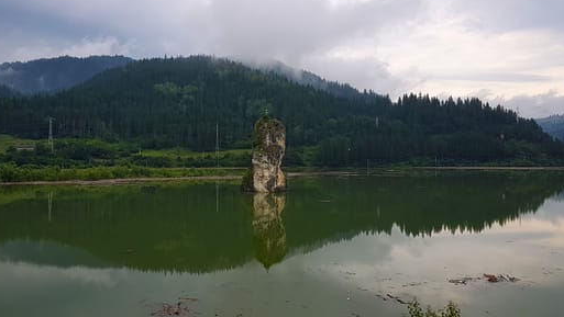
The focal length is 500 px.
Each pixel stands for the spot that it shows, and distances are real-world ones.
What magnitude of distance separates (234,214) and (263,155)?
21431 millimetres

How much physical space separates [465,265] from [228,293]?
1372 cm

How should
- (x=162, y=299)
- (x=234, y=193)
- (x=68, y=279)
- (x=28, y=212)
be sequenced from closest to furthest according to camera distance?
1. (x=162, y=299)
2. (x=68, y=279)
3. (x=28, y=212)
4. (x=234, y=193)

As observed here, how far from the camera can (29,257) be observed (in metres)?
31.1

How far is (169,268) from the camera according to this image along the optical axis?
27.8 m

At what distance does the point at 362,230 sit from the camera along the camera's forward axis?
4073 cm

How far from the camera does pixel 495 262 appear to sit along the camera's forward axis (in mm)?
28966

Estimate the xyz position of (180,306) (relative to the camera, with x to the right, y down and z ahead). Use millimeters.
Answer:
(-4135, 6066, 20692)

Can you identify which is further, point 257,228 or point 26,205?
point 26,205

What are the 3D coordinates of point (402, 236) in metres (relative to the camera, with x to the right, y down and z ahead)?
(9.13, 5.90, 38.35)

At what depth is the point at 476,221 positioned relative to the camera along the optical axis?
45.0m

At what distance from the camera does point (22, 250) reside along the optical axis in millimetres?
32977

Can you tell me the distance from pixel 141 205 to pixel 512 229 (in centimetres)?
3730

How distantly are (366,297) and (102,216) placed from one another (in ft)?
109

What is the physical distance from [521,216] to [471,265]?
75.3 ft

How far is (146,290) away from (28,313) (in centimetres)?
506

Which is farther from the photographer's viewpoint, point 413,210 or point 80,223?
point 413,210

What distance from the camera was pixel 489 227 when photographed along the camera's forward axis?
4176cm

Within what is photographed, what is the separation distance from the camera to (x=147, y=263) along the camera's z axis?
28.8 m

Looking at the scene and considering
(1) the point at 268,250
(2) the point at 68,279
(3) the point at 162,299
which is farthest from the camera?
(1) the point at 268,250

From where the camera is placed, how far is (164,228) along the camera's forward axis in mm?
40938

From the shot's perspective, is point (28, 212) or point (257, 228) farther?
point (28, 212)

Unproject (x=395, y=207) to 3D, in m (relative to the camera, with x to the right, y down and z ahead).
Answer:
(12.14, 5.31, 54.38)
